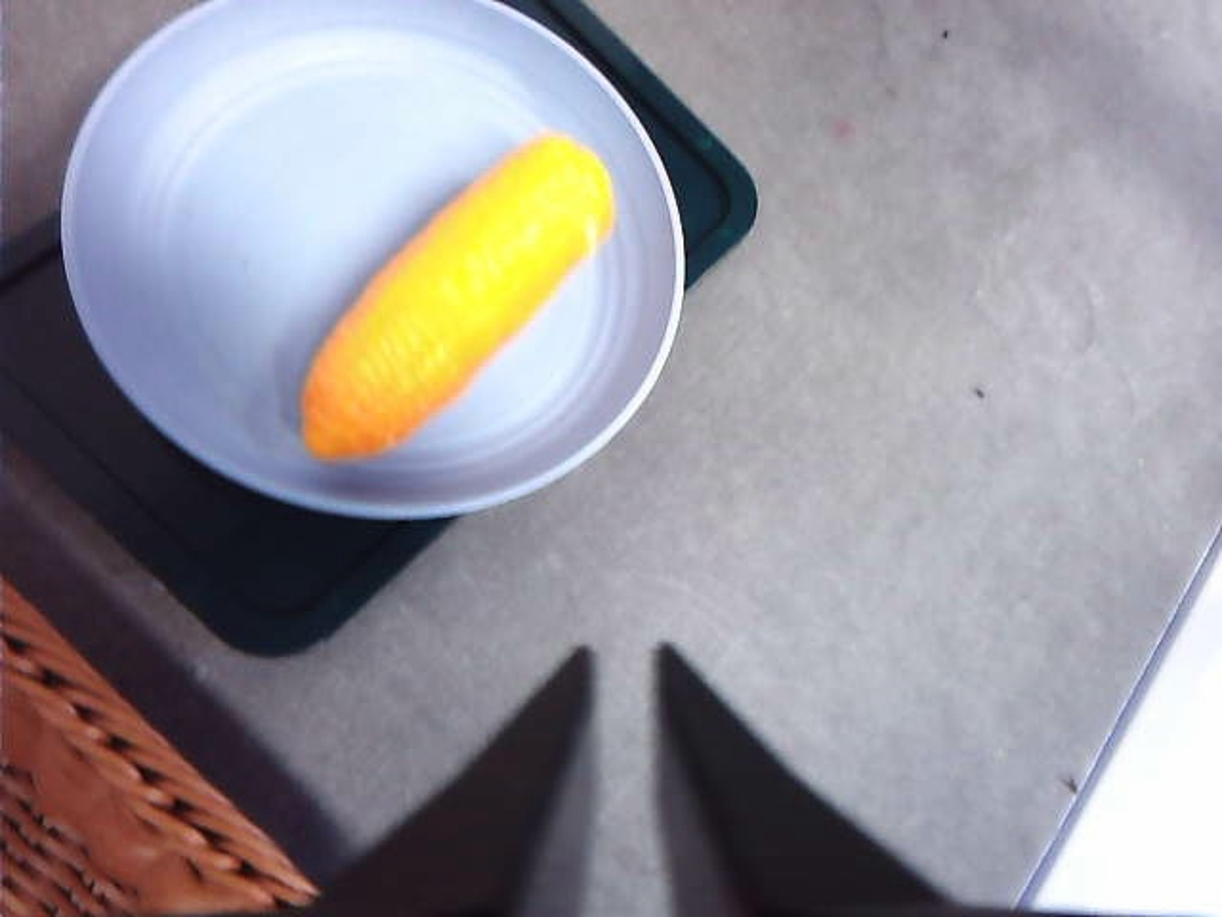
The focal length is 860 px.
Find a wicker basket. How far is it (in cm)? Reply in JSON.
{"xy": [111, 826], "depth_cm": 23.1}
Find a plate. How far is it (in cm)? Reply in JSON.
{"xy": [273, 142], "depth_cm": 31.7}
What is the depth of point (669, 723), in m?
0.099
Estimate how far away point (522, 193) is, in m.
0.291
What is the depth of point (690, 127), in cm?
37.4
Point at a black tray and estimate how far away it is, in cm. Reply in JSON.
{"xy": [273, 574], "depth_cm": 28.5}
